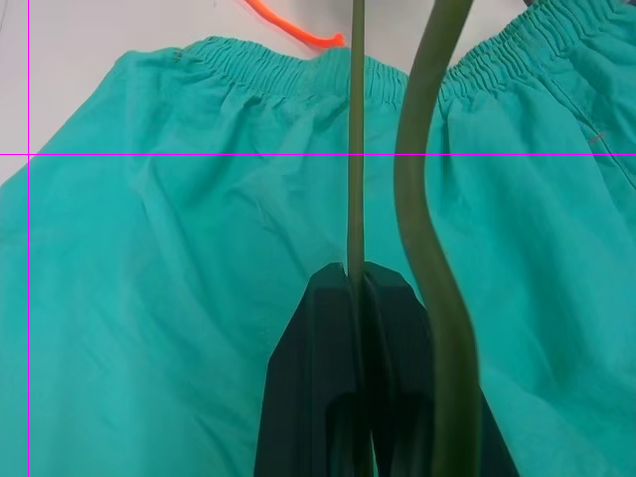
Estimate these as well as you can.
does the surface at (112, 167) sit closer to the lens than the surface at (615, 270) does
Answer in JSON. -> {"result": false}
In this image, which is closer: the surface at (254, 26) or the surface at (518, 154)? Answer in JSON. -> {"result": "surface at (518, 154)"}
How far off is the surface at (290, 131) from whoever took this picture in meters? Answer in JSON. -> {"result_m": 0.190}
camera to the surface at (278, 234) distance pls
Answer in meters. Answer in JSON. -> {"result_m": 0.172}
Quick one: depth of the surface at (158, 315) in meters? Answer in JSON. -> {"result_m": 0.172}
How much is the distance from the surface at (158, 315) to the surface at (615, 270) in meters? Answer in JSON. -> {"result_m": 0.188}
